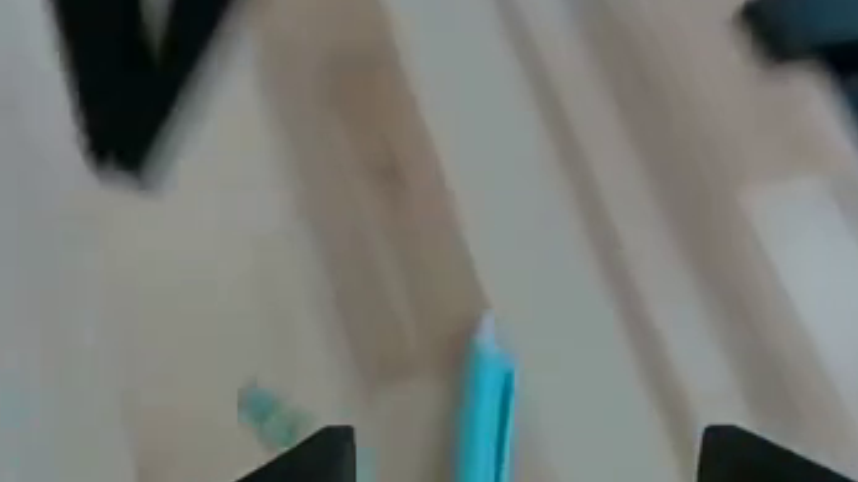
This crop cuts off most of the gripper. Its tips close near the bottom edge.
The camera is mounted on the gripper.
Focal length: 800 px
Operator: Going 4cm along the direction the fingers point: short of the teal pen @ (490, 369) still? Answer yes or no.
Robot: Yes
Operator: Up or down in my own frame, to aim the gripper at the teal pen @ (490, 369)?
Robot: Down
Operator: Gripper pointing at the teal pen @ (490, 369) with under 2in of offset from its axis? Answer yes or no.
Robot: Yes
